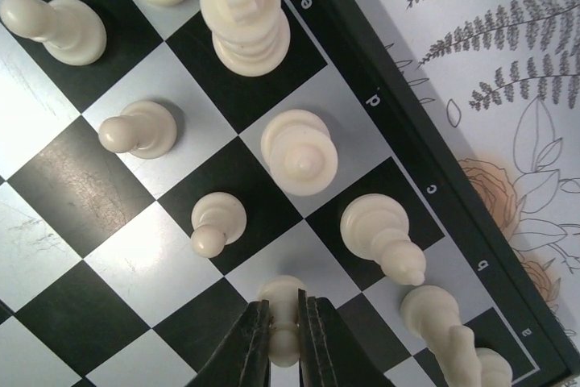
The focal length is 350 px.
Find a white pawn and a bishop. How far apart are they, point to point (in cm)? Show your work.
White pawn: at (284, 305), depth ≈ 9.6 cm
Bishop: at (383, 234), depth ≈ 8.5 cm
Gap across the image ≈ 3.2 cm
Depth gap = 9.6 - 8.5 = 1.1 cm
Straight-line distance = √(gap across the image² + depth gap²) = √(3.2² + 1.1²) = 3.4 cm
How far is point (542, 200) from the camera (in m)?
0.122
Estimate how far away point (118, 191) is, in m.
0.102
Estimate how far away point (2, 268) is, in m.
0.108
